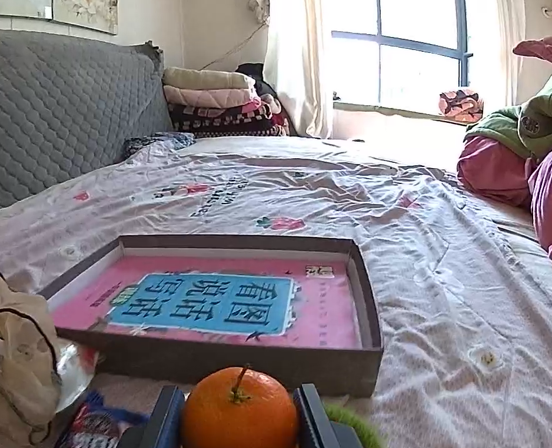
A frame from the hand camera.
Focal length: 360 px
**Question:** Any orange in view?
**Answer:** yes

